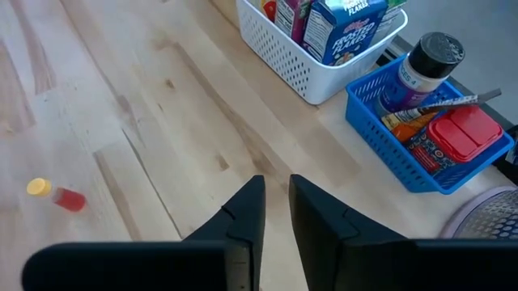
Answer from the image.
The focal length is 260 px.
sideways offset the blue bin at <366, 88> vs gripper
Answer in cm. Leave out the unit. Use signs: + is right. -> +12.3
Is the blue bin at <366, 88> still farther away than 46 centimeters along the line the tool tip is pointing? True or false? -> False.
